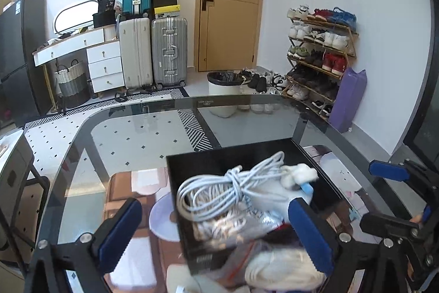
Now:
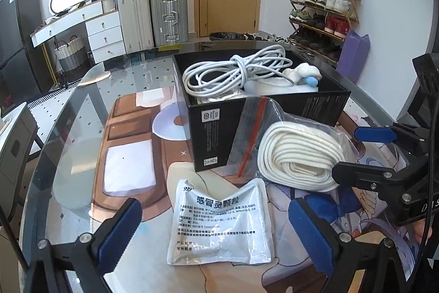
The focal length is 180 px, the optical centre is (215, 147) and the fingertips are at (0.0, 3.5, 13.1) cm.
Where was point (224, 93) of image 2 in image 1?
[219, 215]
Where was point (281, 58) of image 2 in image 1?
[278, 163]
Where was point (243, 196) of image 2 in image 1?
out of view
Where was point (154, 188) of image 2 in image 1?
[155, 287]
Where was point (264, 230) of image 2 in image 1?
out of view
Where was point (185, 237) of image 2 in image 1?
out of view
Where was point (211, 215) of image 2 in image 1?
out of view
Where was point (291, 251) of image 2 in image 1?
out of view
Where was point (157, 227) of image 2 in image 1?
out of view
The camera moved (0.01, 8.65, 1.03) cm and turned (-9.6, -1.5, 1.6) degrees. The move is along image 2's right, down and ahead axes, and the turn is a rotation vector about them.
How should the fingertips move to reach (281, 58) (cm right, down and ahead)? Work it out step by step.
In image 1: (278, 163)
Lens distortion: too large to triangulate
Estimated depth: about 15.9 cm
Right of the camera: about 6.7 cm
Down from the camera: about -9.0 cm
Offset = (right, down, depth) - fingertips = (6.7, -9.0, 15.9) - (0.0, 3.5, 13.1) = (6.7, -12.5, 2.8) cm
Would closing now pinch that exact spot? no
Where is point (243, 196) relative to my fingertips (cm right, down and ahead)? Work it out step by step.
In image 1: out of view, so can't triangulate
Estimated depth: about 13.5 cm
Right of the camera = (x - centre x) * depth / focal length = (243 - 215) * 13.5 / 180 = 2.1 cm
Down from the camera = (y - centre y) * depth / focal length = (196 - 147) * 13.5 / 180 = 3.7 cm
Offset = (right, down, depth) - fingertips = (2.1, 3.7, 13.5) - (0.0, 3.5, 13.1) = (2.1, 0.2, 0.4) cm
Would closing now pinch that exact spot? maybe
